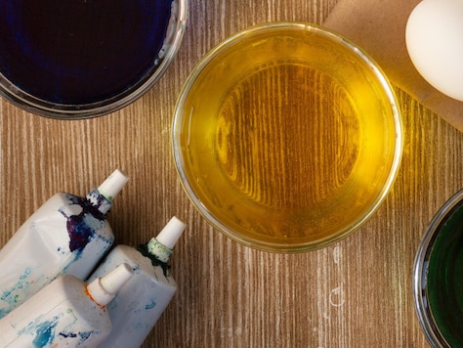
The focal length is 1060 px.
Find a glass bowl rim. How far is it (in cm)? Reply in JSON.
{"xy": [372, 71], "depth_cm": 47.1}
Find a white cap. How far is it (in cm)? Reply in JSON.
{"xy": [109, 284], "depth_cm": 44.8}
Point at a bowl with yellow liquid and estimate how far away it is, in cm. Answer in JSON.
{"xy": [287, 136], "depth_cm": 48.1}
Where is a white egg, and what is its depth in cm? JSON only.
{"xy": [462, 48], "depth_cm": 45.2}
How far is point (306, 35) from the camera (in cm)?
47.7
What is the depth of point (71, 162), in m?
0.498
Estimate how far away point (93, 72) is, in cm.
47.2
